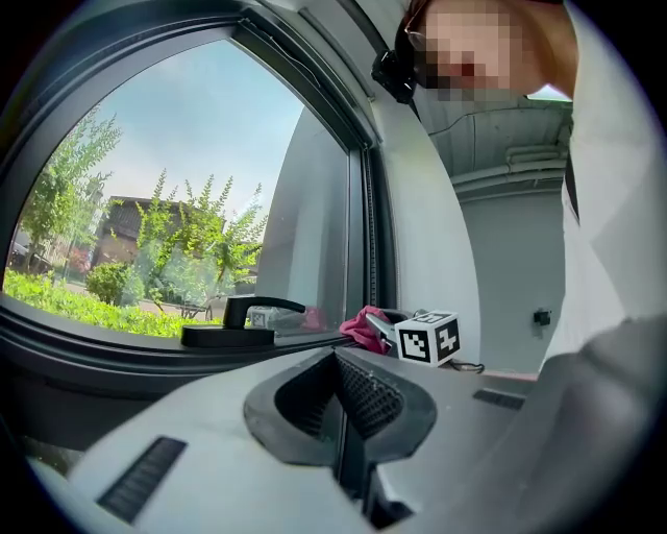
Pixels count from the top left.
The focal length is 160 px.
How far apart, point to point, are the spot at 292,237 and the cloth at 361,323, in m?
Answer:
about 0.270 metres
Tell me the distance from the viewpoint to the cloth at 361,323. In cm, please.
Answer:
about 35.4 centimetres
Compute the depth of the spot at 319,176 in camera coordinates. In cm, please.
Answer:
about 48.4 centimetres
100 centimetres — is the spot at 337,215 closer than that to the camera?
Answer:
yes
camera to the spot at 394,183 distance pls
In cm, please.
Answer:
about 53.4 centimetres
